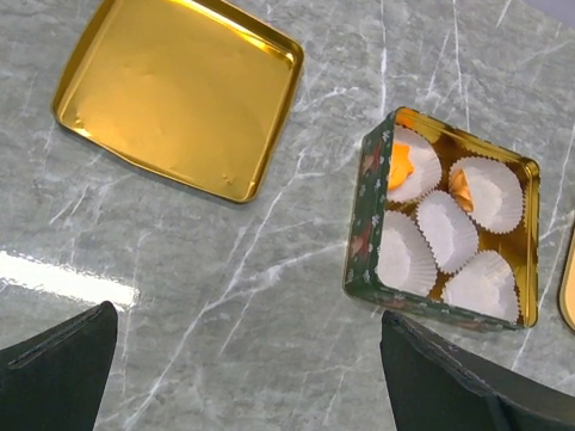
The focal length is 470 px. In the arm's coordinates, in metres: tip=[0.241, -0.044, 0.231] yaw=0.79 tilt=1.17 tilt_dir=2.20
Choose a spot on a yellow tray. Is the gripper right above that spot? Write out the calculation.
Yellow tray: pixel (178, 81)
Spot straight below the gripper: (155, 355)
Offset right in the image ≈ 0.002 m
Offset up in the image ≈ 0.233 m
Image right, in the arm's axes = (cos(yaw), sin(yaw)) = (cos(0.79), sin(0.79)) = (0.704, 0.710)
Image up, in the arm's axes = (-sin(yaw), cos(yaw)) = (-0.710, 0.704)
Move = offset right × image right + offset up × image up = 0.002 × (0.704, 0.710) + 0.233 × (-0.710, 0.704) = (-0.164, 0.165) m
Target = tip + move = (0.241, -0.044) + (-0.164, 0.165) = (0.077, 0.121) m
Length of the move = √((-0.164)² + 0.165²) = 0.233 m
Lined up (within 0.02 m)? 0.233 ≥ 0.02, so no
